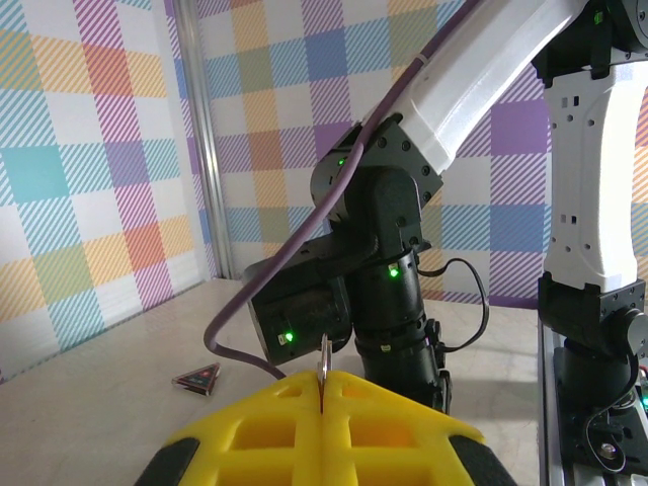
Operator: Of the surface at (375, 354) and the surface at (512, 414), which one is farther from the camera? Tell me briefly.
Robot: Probably the surface at (512, 414).
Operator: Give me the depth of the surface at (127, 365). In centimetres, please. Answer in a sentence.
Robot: That's 60.7 centimetres.
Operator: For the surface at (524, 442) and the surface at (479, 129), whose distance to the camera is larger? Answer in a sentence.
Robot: I'd go with the surface at (479, 129).
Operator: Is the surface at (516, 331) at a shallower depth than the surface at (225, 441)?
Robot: Nope
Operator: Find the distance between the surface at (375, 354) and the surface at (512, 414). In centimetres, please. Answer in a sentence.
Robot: It comes to 24.2 centimetres.
